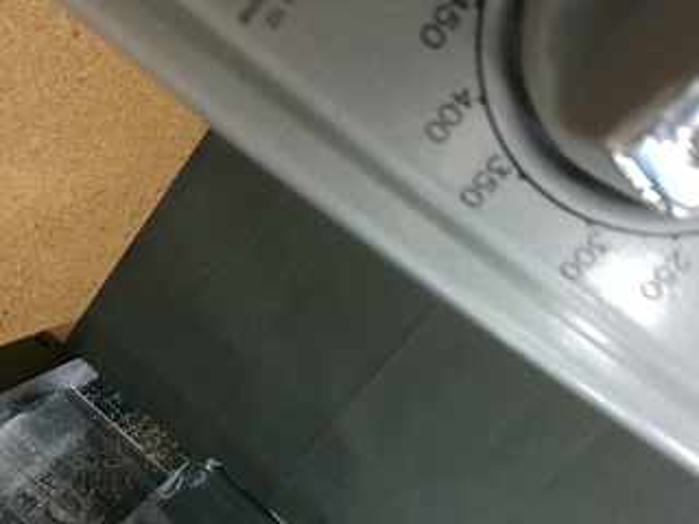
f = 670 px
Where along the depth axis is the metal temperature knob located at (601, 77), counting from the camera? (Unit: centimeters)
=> 6 cm
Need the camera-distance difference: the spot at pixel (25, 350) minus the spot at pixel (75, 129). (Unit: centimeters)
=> 11 cm
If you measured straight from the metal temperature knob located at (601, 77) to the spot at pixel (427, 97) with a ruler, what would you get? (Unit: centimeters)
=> 2 cm
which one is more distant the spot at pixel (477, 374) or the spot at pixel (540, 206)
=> The spot at pixel (477, 374)
